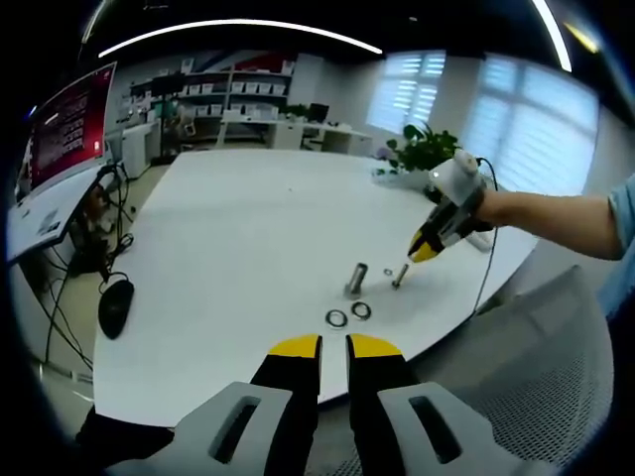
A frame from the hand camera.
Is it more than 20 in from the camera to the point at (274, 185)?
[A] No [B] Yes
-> [B] Yes
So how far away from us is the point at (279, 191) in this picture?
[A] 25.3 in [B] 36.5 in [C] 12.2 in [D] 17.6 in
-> [A] 25.3 in
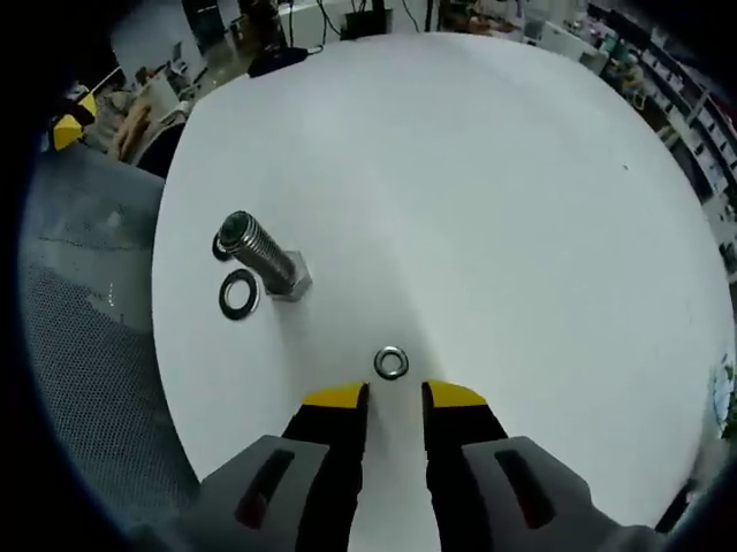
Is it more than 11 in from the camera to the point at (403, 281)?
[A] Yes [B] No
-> [B] No
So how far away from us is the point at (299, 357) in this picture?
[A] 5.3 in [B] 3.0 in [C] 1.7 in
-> [A] 5.3 in
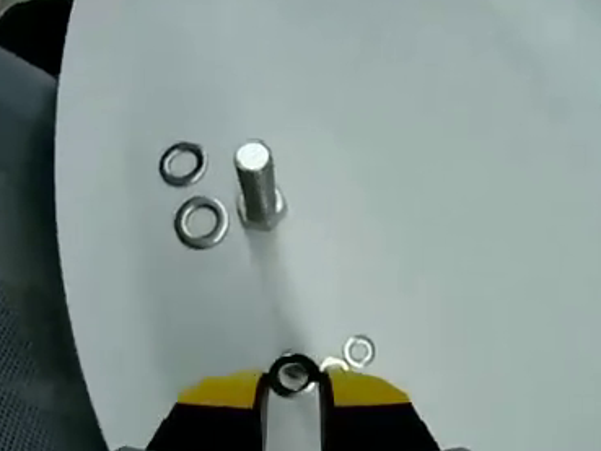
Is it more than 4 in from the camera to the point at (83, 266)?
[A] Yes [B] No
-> [A] Yes
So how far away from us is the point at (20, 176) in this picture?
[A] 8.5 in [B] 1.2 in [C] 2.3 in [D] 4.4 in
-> [A] 8.5 in
